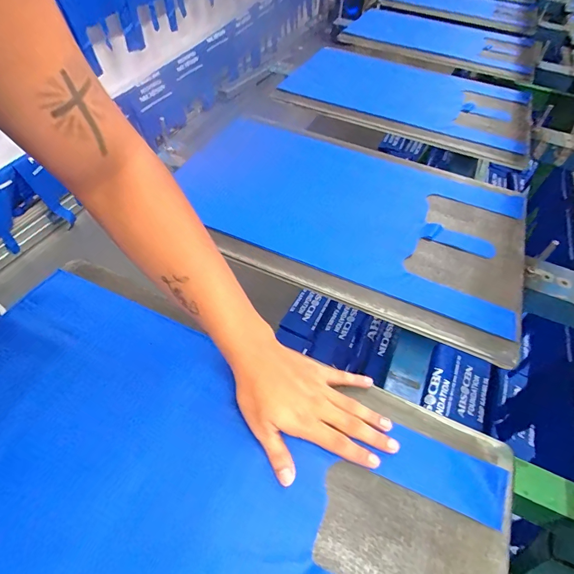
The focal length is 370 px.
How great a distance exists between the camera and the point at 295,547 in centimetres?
32.4

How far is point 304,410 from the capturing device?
37.2cm

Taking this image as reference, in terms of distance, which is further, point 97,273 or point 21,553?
point 97,273

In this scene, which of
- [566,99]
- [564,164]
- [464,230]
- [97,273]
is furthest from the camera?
[566,99]

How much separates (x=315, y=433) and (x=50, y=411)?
0.289m

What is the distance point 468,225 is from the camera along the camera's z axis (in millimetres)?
619

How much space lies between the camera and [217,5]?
196.4 centimetres

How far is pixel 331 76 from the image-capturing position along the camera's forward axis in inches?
47.50

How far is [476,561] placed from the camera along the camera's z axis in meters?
0.324

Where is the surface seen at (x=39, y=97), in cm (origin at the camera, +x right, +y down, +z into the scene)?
(-17.2, -13.2, 25.4)

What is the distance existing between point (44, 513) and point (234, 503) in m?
0.178

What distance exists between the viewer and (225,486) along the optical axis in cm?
35.3

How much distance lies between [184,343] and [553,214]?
4.678ft

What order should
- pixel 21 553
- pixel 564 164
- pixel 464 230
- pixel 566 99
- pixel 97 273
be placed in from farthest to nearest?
1. pixel 566 99
2. pixel 564 164
3. pixel 464 230
4. pixel 97 273
5. pixel 21 553

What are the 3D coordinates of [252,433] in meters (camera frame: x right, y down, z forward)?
(-0.036, 0.153, 0.382)

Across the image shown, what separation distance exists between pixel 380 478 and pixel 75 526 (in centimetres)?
29.3

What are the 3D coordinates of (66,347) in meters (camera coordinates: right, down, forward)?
(-0.266, 0.073, 0.441)

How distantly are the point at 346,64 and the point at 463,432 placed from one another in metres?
1.109

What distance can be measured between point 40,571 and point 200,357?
0.228 meters

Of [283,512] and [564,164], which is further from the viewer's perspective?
[564,164]

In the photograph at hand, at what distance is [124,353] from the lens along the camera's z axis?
0.441 metres

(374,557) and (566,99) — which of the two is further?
(566,99)

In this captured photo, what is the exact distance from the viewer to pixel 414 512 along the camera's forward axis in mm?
348
